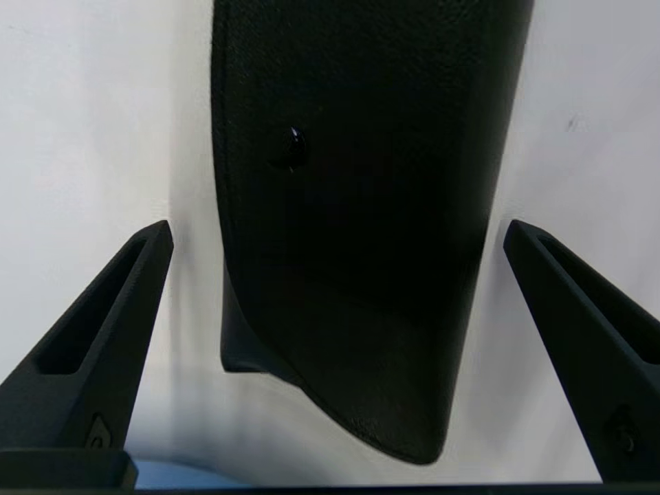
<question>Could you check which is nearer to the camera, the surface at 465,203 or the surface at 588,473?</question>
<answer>The surface at 465,203</answer>
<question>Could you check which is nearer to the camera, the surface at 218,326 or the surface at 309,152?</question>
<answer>The surface at 309,152</answer>
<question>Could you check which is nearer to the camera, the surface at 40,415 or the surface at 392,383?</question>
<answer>The surface at 40,415</answer>
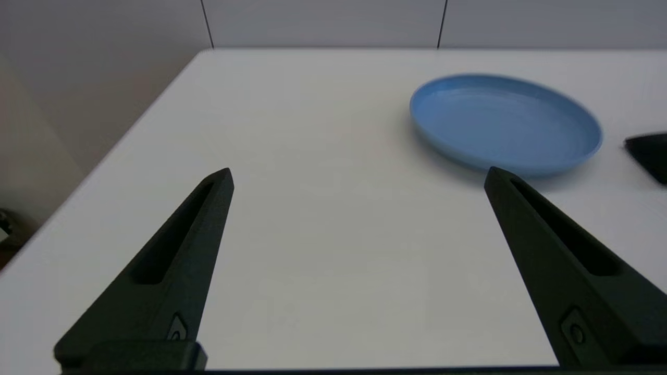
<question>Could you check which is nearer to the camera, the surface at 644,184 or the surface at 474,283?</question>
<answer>The surface at 474,283</answer>
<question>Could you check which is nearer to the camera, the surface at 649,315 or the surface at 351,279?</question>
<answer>The surface at 649,315</answer>
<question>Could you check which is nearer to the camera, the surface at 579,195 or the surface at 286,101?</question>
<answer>The surface at 579,195</answer>
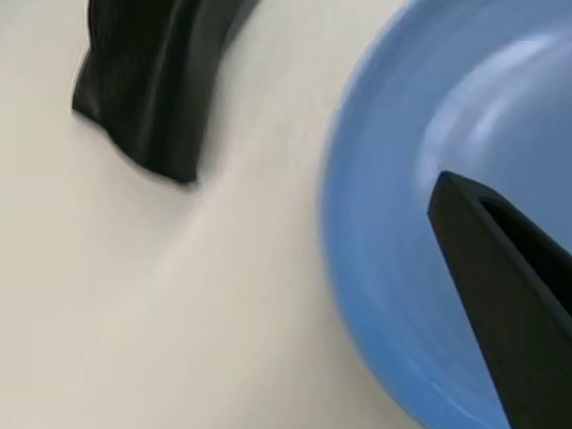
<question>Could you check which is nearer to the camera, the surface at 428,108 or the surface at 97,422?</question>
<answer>The surface at 428,108</answer>
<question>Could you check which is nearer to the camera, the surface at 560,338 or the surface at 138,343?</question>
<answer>The surface at 560,338</answer>
